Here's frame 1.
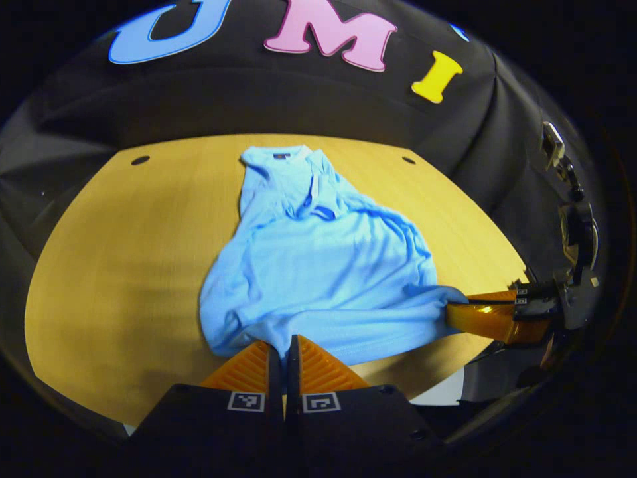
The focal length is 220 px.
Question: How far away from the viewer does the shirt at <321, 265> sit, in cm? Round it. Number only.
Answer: 25

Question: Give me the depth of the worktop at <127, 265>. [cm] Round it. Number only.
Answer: 19

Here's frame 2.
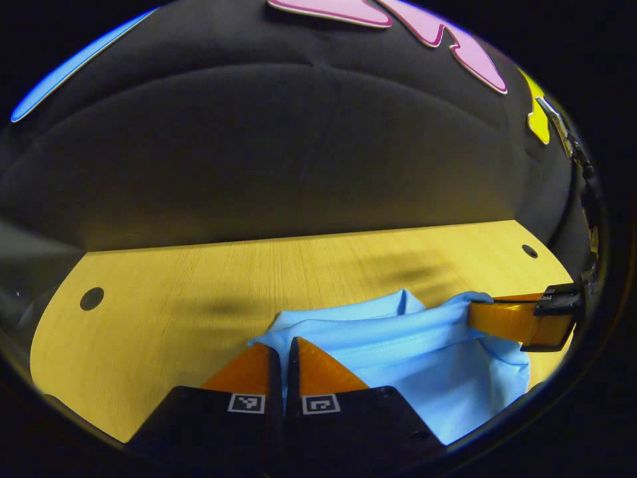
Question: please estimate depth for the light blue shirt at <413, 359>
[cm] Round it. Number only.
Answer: 16

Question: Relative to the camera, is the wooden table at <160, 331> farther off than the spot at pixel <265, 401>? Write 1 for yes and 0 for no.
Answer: 1

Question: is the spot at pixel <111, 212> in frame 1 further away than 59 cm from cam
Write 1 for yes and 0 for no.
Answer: 0

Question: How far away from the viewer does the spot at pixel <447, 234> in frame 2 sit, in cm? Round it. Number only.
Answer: 31

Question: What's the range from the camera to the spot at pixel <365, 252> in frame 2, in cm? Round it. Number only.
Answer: 26

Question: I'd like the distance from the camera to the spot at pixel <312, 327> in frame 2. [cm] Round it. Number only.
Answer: 16

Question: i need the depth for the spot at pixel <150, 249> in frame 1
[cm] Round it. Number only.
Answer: 22

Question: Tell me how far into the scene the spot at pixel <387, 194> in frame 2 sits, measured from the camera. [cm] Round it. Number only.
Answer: 25

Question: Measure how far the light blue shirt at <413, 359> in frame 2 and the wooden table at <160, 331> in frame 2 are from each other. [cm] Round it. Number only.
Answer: 25

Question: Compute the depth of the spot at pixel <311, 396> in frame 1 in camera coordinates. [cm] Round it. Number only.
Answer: 6

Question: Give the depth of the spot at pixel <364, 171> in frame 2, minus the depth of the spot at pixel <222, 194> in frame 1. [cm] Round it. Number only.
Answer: -10

